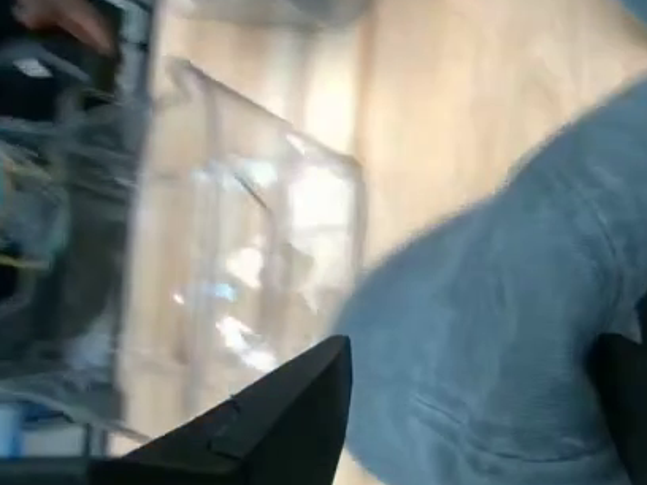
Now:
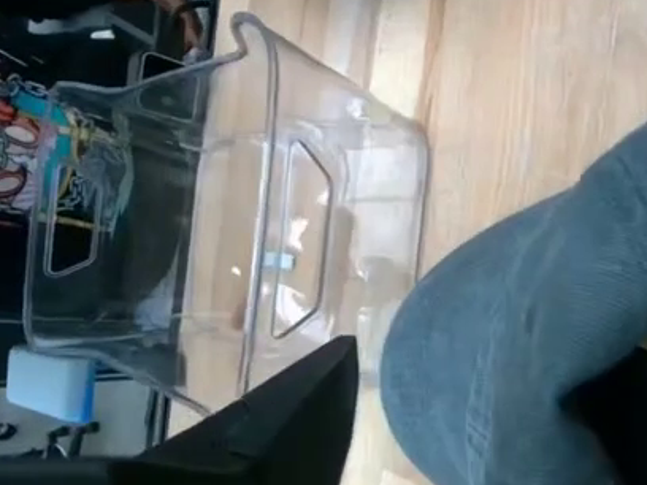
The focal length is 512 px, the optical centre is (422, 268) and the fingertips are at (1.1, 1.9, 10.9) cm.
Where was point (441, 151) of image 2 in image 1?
[375, 184]
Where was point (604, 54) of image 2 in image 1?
[514, 96]
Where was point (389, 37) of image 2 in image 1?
[322, 79]
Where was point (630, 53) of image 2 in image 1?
[535, 95]
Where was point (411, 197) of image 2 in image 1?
[349, 227]
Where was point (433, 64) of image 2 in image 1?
[364, 104]
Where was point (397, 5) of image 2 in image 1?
[328, 49]
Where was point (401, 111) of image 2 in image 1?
[337, 148]
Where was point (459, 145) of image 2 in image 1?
[390, 177]
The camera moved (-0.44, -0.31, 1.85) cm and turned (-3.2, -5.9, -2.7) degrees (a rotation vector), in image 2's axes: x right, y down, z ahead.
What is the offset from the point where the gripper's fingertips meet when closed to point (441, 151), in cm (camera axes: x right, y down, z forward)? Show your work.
Match in image 1: (375, 184)
Lens distortion: small
Without the rotation = (375, 184) rotated by (3.2, 5.9, 2.7) degrees = (432, 154)
Shift in x = 432 - 441 = -9 px, too small to triangulate
Depth: about 26.6 cm
Right of the camera = (x - centre x) * depth / focal length = (441 - 422) * 26.6 / 512 = 1.0 cm
Down from the camera = (y - centre y) * depth / focal length = (151 - 268) * 26.6 / 512 = -6.1 cm
From the fingertips = (right, down, depth) - fingertips = (1.0, -6.1, 26.6) - (1.1, 1.9, 10.9) = (-0.1, -8.0, 15.7) cm
Would the fingertips close on that exact spot? no
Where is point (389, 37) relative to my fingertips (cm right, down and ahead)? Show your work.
Match in image 1: (322, 79)
Lens distortion: small
Without the rotation = (322, 79) rotated by (3.2, 5.9, 2.7) degrees = (384, 45)
Shift in y = 45 - 37 = 8 px, too small to triangulate
Depth: about 29.6 cm
Right of the camera = (x - centre x) * depth / focal length = (389 - 422) * 29.6 / 512 = -1.9 cm
Down from the camera = (y - centre y) * depth / focal length = (37 - 268) * 29.6 / 512 = -13.4 cm
From the fingertips = (right, down, depth) - fingertips = (-1.9, -13.4, 29.6) - (1.1, 1.9, 10.9) = (-3.0, -15.3, 18.7) cm
Would the fingertips close on that exact spot? no
